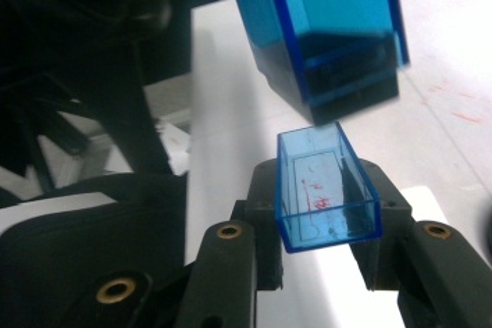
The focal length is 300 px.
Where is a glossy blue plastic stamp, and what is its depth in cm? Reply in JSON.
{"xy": [339, 211], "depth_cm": 7.4}
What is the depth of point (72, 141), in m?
1.204
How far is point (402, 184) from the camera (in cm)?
19.9
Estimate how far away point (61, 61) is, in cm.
30.9
